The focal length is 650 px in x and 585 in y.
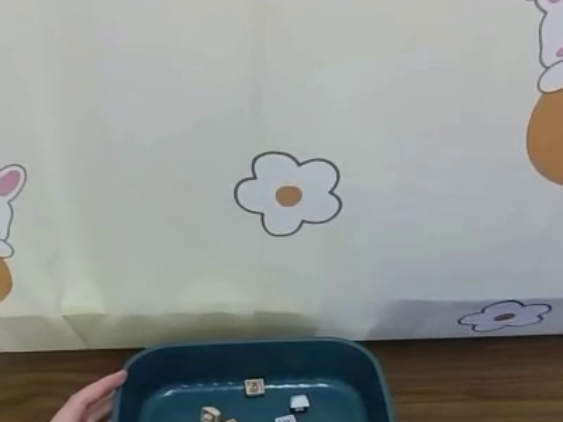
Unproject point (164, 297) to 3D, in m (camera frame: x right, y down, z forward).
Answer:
(-0.114, 0.093, 0.625)

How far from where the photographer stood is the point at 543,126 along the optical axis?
0.525 m

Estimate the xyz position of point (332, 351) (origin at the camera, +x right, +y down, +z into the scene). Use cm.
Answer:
(5.1, 15.4, 63.6)

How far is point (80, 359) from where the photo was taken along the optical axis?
0.677m

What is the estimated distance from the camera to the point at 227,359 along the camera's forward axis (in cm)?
63.4

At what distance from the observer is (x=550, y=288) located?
632mm

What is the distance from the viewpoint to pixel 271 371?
2.109 feet

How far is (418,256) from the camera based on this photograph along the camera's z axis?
593mm

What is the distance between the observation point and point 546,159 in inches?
21.37

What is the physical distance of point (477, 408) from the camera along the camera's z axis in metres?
0.631

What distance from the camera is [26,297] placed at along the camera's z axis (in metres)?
0.611

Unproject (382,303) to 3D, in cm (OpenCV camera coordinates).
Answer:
(10.0, 10.2, 64.2)
